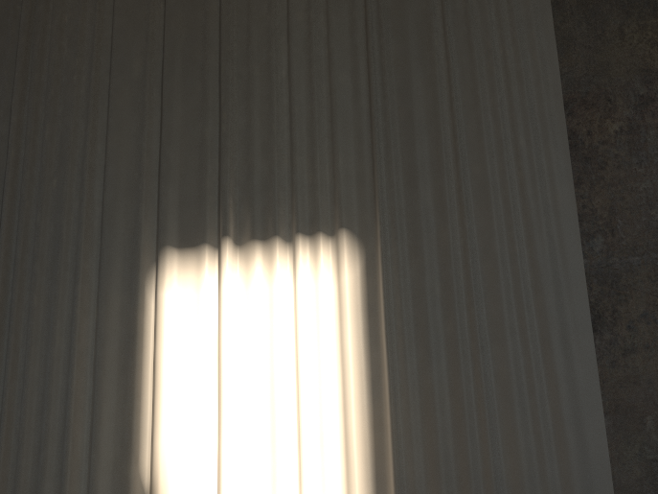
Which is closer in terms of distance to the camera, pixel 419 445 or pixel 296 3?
pixel 419 445

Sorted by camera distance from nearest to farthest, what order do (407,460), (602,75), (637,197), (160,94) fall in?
(407,460) < (637,197) < (602,75) < (160,94)

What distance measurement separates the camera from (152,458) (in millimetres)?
6715

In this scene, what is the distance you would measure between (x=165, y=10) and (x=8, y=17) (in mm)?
1678

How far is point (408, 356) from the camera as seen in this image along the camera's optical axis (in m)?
6.72

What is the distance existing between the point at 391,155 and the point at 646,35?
2467 mm

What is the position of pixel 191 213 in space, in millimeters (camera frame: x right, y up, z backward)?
(-1234, 293, -7602)

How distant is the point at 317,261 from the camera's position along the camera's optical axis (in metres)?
7.19

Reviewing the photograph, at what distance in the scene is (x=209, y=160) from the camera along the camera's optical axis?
7766mm

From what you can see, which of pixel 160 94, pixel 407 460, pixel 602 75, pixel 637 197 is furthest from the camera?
pixel 160 94

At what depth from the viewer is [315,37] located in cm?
806

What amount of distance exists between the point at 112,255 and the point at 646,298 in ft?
14.9

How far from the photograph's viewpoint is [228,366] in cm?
689

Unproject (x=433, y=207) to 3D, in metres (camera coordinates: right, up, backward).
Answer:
(0.88, 0.32, -7.22)

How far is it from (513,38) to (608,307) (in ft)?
8.34

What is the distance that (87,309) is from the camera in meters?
7.45

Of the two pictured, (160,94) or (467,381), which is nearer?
(467,381)

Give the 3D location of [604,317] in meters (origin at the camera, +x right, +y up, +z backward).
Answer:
(2.20, -0.57, -6.74)

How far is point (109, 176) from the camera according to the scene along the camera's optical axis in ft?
25.8

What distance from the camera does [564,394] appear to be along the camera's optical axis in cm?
637

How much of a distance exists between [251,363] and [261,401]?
339 mm

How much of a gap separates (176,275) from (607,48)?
4.27 metres
